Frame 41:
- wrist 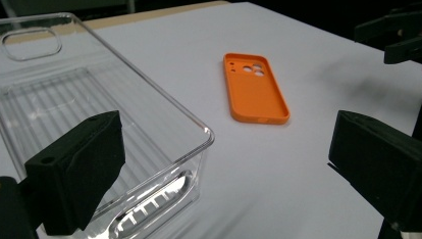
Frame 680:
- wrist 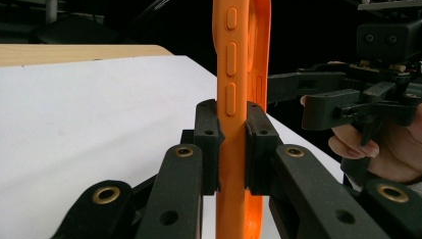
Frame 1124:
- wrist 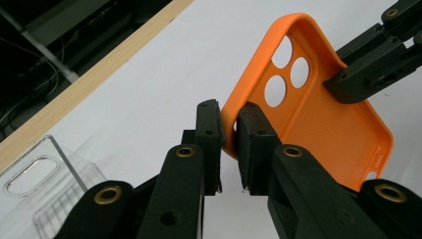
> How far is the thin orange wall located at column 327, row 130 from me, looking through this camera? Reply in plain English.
About 14.1 centimeters from the camera.
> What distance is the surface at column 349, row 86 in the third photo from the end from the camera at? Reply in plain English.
I'd estimate 37.6 centimeters.
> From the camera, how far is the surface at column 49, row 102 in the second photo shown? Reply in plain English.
Somewhere near 28.9 centimeters.
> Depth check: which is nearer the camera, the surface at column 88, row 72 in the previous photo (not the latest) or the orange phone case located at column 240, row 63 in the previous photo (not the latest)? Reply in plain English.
The orange phone case located at column 240, row 63 in the previous photo (not the latest) sits closer.
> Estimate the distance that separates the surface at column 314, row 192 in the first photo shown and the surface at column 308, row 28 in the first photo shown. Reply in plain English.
~50.9 centimeters
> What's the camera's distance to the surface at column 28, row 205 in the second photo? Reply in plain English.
Roughly 19.2 centimeters.
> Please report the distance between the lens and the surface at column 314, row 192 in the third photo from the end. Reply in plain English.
21.2 centimeters or so.
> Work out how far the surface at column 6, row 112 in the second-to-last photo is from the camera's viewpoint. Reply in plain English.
Roughly 25.2 centimeters from the viewpoint.
